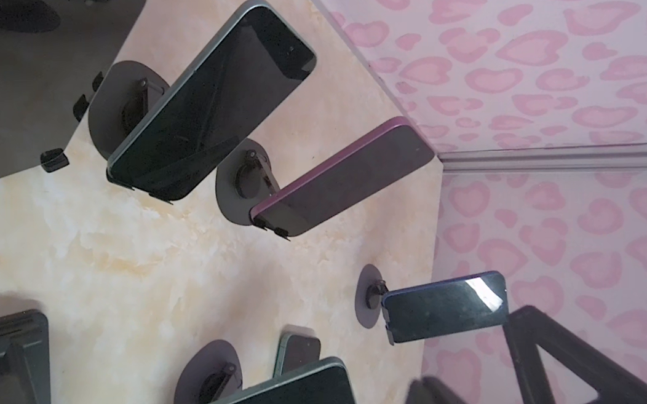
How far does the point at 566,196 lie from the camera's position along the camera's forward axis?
0.866 meters

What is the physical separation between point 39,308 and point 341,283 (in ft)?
1.313

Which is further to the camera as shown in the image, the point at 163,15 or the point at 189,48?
the point at 189,48

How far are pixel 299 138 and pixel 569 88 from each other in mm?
429

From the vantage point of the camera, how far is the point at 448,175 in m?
0.972

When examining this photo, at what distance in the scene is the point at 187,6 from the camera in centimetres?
34.1

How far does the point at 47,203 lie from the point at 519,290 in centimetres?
81.2

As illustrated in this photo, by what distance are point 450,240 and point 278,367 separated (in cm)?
56.4

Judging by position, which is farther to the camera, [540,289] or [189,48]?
[540,289]

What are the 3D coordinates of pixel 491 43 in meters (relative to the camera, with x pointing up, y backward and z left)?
(0.202, -0.617, -0.214)

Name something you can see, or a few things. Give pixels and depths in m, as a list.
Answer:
- white-edged phone (29,77): 0.141 m

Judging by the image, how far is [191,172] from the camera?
0.288 meters

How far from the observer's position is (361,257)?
2.070 feet

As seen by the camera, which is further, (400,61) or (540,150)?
(540,150)

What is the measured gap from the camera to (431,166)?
2.830 feet

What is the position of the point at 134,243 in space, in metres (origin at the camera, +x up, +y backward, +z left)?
(-0.031, -0.305, 0.149)

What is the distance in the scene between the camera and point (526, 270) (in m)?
0.863

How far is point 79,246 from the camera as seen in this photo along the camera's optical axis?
265mm
